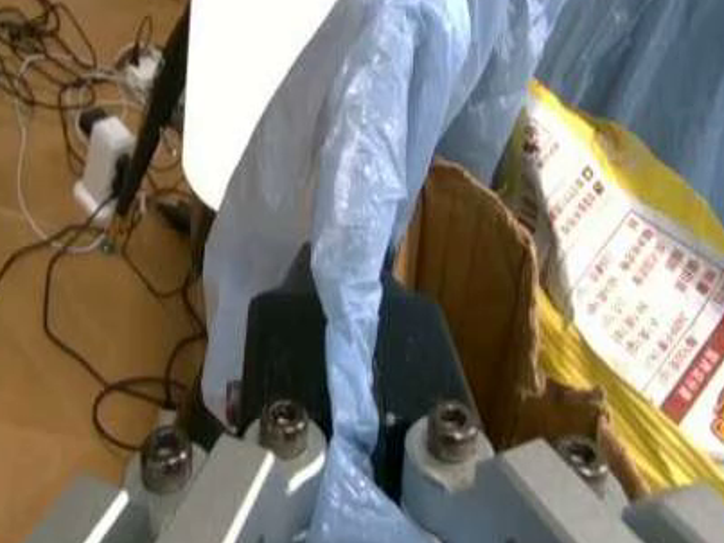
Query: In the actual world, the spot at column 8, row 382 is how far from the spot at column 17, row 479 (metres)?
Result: 0.15 meters.
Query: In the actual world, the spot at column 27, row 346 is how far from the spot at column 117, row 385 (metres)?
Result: 0.18 meters.
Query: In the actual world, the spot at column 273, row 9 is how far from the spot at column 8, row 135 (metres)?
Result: 1.15 meters.
